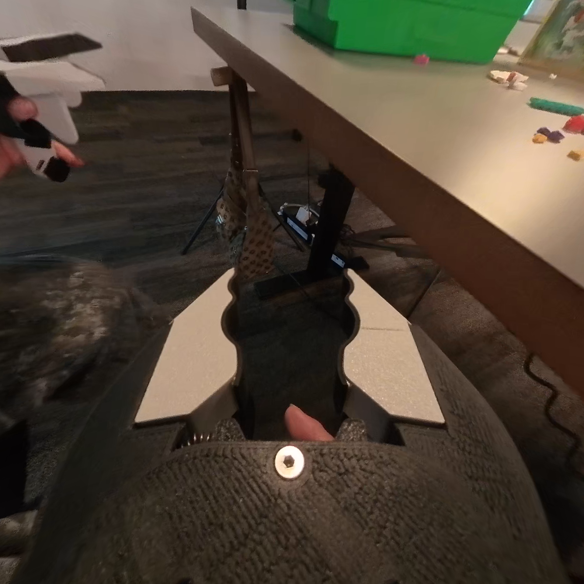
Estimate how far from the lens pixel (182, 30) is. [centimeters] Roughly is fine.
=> Approx. 194 centimeters
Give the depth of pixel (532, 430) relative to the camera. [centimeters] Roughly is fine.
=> Approx. 83 centimeters
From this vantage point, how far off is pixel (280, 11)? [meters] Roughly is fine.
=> Approx. 2.09 meters
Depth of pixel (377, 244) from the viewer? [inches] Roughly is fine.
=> Approx. 51 inches
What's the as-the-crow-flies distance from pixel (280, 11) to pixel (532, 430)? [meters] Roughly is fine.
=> Approx. 3.26 meters
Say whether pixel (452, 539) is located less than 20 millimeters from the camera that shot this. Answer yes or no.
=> No
